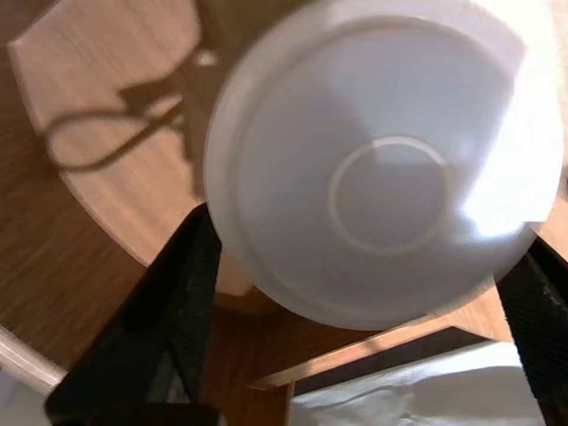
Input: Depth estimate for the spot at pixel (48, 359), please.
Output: Approximately 21.8 cm.
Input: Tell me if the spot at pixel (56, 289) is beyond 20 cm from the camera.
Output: Yes.
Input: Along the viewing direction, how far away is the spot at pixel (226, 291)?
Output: Approximately 31.4 cm.
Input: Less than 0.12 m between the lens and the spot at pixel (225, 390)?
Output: No.
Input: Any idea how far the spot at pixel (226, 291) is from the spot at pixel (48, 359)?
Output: Approximately 12.8 cm.
